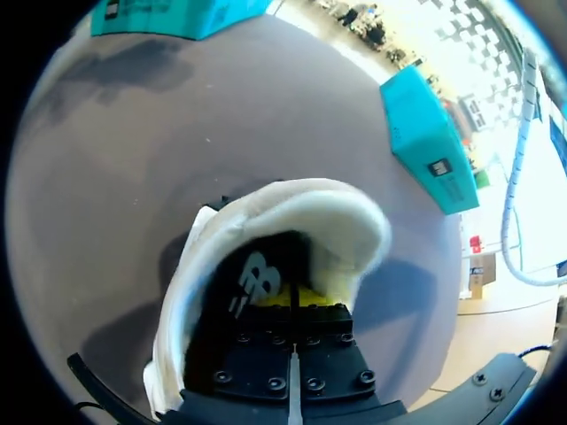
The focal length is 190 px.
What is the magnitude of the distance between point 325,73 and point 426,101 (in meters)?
0.216

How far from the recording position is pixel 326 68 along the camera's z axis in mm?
289

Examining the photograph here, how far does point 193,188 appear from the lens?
137 millimetres

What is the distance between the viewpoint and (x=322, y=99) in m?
0.248

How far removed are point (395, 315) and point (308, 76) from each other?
42.2 cm

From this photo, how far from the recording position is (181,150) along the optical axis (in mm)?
135

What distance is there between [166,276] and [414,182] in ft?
1.512

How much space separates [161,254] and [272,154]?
140 millimetres

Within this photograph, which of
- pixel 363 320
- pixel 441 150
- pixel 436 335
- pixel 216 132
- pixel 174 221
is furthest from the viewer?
pixel 436 335

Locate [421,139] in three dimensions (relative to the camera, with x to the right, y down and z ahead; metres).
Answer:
(0.233, -0.146, 0.268)

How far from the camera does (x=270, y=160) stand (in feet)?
0.589

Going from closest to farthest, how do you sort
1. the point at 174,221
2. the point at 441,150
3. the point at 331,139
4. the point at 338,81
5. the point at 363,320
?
1. the point at 174,221
2. the point at 363,320
3. the point at 331,139
4. the point at 441,150
5. the point at 338,81

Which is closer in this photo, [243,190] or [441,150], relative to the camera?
[243,190]

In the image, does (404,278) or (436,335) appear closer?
(404,278)

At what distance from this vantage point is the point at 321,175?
0.210 m

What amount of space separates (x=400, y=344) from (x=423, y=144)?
0.376m

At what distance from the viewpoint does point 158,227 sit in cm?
11.7

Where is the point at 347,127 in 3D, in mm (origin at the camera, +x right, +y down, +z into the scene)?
(81, -141, 262)

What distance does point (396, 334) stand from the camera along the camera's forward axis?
237mm

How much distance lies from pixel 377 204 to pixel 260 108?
0.677ft

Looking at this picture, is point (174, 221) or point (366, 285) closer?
point (174, 221)

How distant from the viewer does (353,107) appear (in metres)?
0.293

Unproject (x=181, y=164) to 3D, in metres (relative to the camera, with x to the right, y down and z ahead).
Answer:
(-0.099, -0.046, 0.134)
